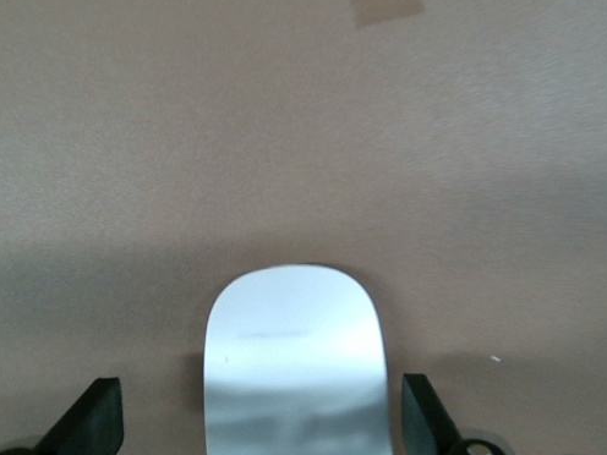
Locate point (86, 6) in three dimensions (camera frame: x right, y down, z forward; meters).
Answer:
(-0.077, -0.078, 0.161)

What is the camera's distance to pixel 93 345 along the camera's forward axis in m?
0.17

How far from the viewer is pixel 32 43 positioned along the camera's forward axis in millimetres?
163

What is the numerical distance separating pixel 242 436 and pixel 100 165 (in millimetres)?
103

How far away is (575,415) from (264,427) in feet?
0.34

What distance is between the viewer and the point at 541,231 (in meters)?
0.16

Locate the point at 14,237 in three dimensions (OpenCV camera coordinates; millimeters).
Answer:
(-104, 4, 167)

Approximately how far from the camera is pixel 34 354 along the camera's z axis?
0.557 feet

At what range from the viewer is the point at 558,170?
159mm

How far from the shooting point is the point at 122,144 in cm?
16.4

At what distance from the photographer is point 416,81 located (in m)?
0.16

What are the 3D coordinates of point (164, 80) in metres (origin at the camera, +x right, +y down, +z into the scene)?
(-0.049, -0.051, 0.162)

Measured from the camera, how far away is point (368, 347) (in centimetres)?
15.2

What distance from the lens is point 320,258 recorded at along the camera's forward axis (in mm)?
164

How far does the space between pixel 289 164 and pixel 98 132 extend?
6.9cm

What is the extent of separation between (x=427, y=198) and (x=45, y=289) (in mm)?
138

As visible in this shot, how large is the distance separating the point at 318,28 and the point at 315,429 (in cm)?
13.1

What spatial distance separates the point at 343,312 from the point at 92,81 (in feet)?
0.39
